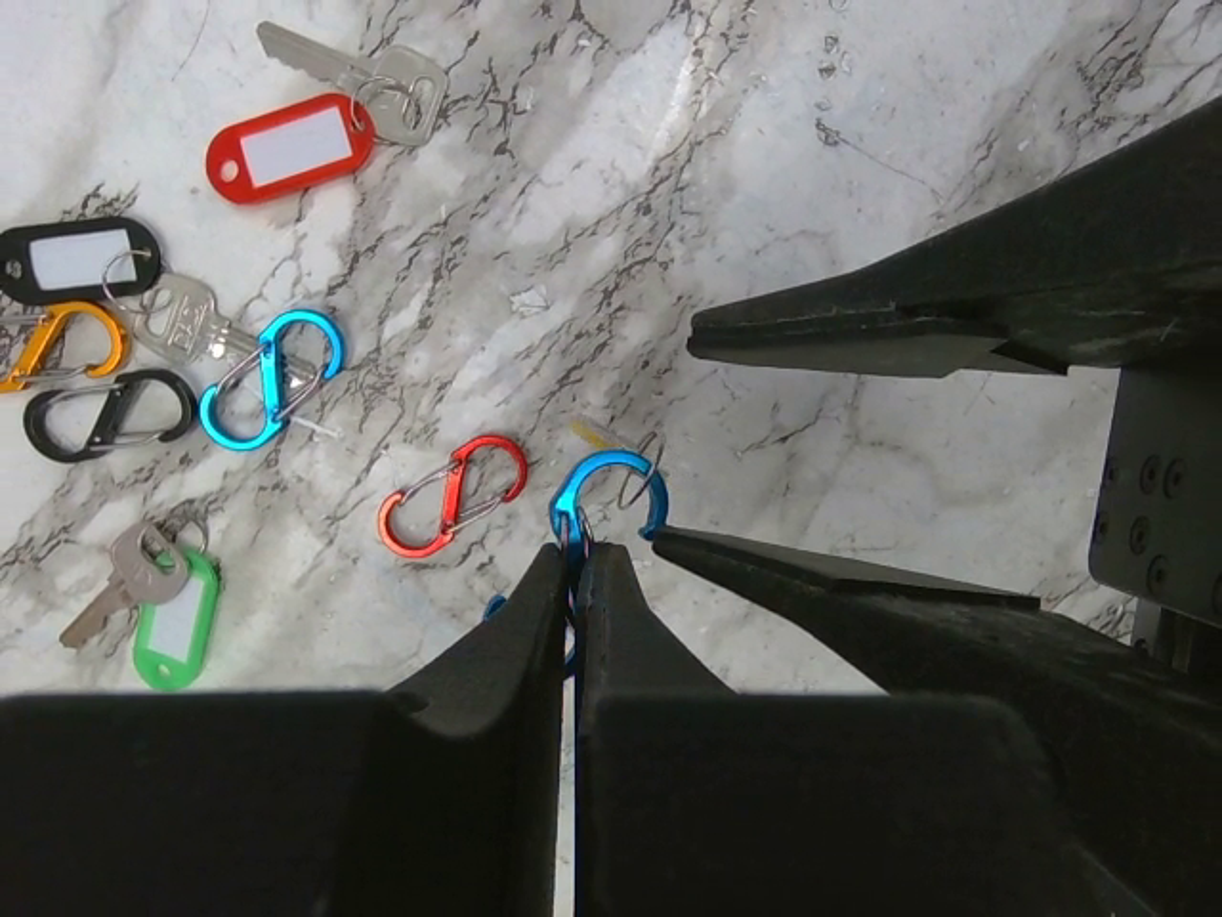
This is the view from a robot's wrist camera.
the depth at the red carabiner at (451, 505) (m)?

It's about 0.229 metres away.

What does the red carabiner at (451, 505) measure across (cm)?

Close to 1.9 centimetres.

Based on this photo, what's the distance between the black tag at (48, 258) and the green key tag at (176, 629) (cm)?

My estimate is 11.6 centimetres.

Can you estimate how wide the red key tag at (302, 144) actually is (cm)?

I'd put it at 2.2 centimetres.

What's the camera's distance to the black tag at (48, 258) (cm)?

Roughly 21.1 centimetres.

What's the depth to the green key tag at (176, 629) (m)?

Around 0.236 metres.

